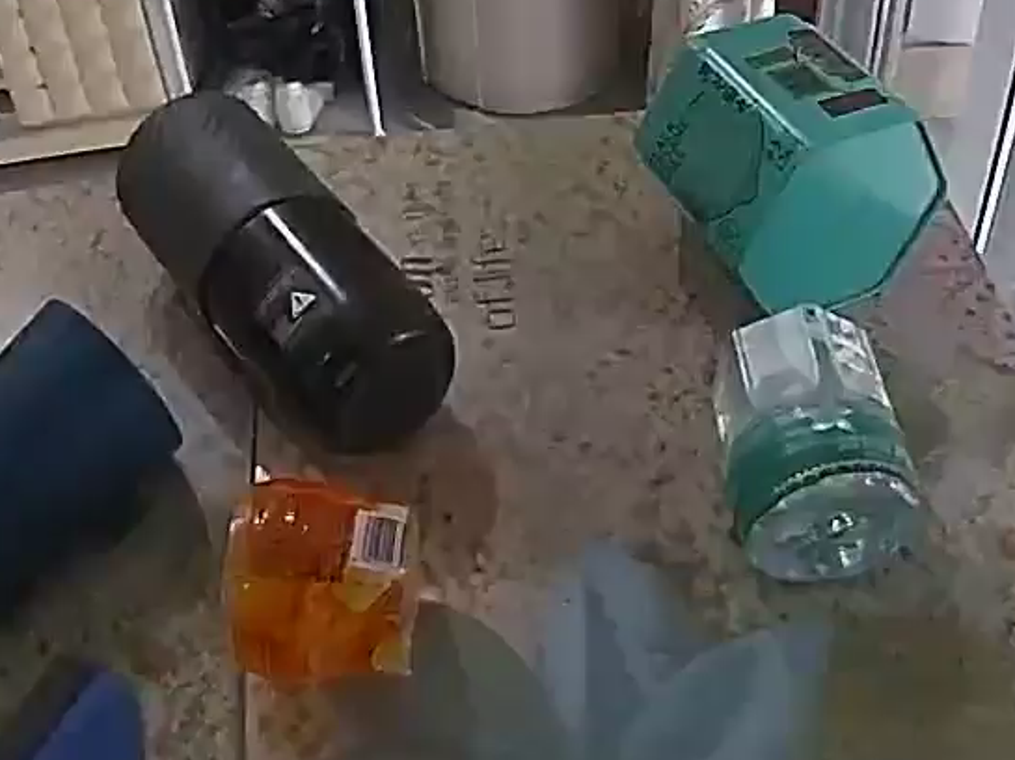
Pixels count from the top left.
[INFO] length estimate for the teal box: 13 cm
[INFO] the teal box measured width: 9 cm
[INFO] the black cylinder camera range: 42 cm
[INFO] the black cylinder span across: 7 cm
